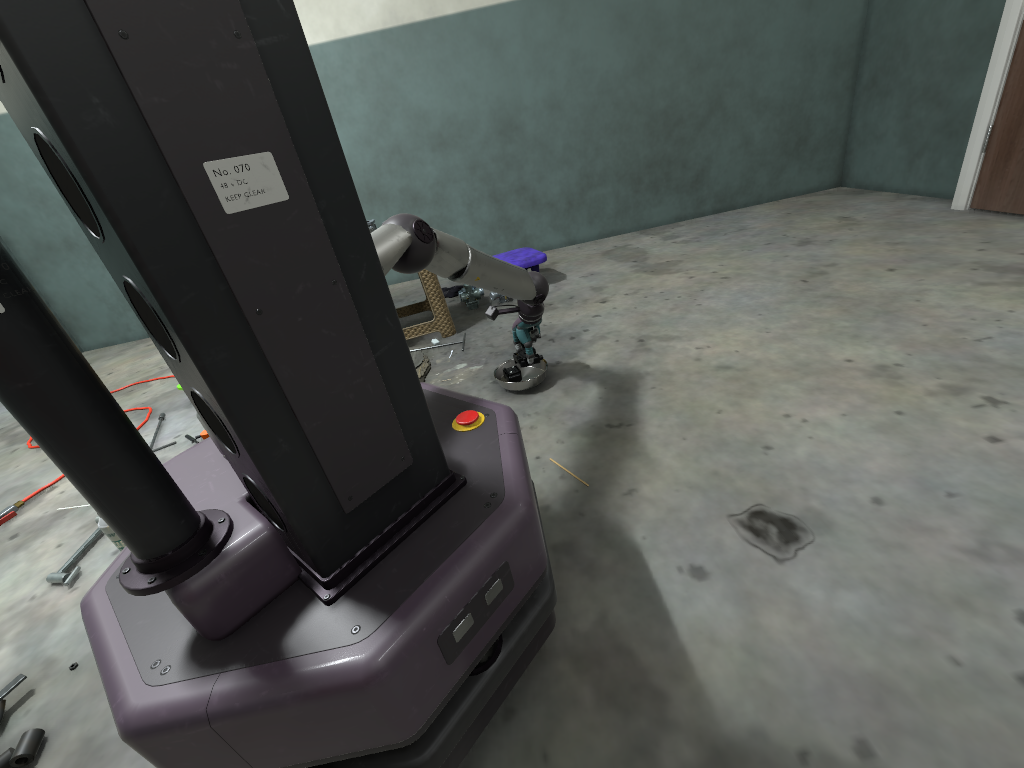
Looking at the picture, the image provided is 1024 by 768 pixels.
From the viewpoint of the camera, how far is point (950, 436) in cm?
78.2

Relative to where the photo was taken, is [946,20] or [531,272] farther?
[946,20]

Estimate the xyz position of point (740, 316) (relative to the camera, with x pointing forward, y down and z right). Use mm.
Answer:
(1338, -201, 680)

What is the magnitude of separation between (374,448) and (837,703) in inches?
22.22

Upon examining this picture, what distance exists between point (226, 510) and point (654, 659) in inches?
20.58

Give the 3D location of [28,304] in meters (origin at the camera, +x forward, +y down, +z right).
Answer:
(0.296, -0.052, -0.318)

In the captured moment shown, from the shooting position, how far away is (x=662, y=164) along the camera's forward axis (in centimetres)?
234.0

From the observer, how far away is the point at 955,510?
65.8 centimetres

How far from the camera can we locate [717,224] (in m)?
2.289

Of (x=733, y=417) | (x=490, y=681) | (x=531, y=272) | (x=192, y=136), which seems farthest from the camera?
(x=531, y=272)

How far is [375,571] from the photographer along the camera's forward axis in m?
0.437

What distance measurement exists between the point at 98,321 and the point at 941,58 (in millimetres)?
4166

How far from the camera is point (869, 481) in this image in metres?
0.732

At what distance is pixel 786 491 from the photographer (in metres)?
0.747

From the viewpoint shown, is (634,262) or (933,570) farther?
(634,262)

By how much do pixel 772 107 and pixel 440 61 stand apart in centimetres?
165.4

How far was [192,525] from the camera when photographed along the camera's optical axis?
1.290ft

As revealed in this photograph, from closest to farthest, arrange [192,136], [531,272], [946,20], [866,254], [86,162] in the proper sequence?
1. [86,162]
2. [192,136]
3. [531,272]
4. [866,254]
5. [946,20]

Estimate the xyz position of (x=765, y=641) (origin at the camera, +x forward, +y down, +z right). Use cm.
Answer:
(55.4, 31.8, 31.3)

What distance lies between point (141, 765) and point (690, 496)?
33.61 inches

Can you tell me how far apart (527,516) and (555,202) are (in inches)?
86.79

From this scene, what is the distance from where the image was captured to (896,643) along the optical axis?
52.6 cm
